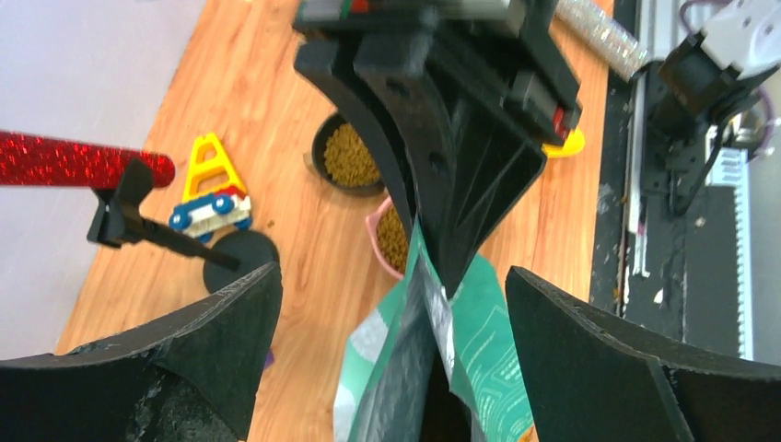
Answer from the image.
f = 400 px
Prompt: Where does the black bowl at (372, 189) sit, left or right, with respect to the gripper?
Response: From what I can see, left.

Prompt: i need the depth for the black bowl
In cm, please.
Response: Maybe 52.4 cm.

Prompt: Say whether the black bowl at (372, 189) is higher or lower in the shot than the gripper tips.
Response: The black bowl at (372, 189) is higher in the shot.

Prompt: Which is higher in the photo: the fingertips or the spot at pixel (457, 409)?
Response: In the photo, the fingertips appear higher than the spot at pixel (457, 409).

